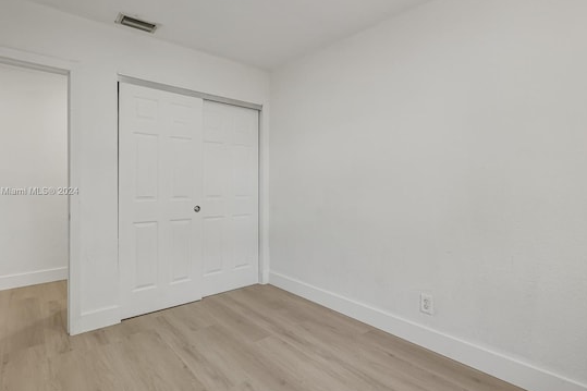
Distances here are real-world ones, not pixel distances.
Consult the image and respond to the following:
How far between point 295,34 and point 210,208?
1.99 meters

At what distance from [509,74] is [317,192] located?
1.87 meters

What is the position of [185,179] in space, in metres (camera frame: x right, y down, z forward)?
(-1.12, -0.17, 3.20)

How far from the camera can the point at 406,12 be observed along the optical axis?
8.19 ft

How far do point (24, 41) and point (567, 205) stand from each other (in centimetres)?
384

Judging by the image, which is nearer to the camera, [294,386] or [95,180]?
[294,386]

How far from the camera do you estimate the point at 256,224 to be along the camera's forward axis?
3910 mm

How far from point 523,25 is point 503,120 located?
58 cm

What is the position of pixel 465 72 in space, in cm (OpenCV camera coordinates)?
(120, -86, 219)

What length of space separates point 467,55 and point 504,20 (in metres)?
0.27

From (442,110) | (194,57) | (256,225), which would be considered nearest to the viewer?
(442,110)

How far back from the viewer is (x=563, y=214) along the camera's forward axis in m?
1.82

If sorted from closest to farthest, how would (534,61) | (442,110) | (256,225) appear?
1. (534,61)
2. (442,110)
3. (256,225)

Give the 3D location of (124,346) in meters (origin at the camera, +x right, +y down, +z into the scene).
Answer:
(-1.29, 1.15, 2.35)

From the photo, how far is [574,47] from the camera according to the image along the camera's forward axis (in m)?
1.77

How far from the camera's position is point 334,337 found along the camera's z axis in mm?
2565

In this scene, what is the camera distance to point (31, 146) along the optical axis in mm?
3822

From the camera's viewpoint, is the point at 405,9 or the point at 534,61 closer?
the point at 534,61

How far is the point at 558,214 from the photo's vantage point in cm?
184

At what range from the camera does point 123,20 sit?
258 centimetres

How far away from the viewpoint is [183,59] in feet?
10.2

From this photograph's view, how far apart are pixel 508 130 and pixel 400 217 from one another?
956 mm

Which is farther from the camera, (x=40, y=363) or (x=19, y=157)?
(x=19, y=157)
